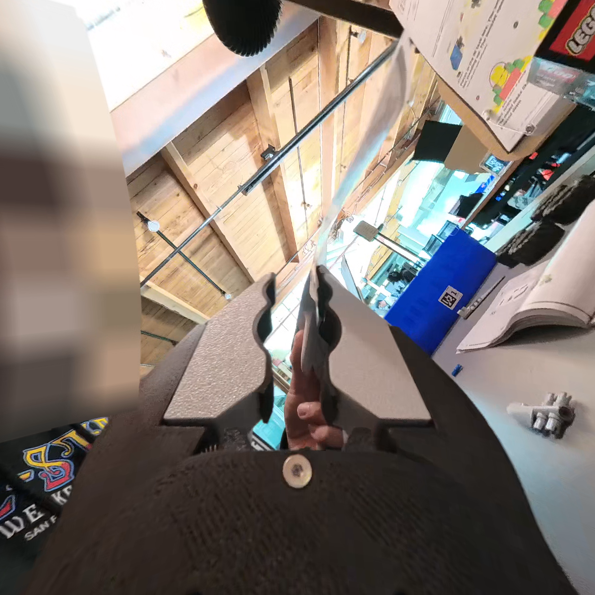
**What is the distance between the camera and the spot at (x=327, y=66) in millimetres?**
3359mm

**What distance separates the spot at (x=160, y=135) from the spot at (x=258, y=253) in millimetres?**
3285mm

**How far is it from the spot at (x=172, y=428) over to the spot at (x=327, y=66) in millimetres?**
4579mm

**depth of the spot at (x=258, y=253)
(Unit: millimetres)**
4957mm

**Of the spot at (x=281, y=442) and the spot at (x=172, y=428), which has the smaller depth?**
the spot at (x=172, y=428)

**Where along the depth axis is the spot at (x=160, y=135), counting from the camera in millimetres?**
1683mm

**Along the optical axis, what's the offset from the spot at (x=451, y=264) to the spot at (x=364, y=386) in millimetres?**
-419mm

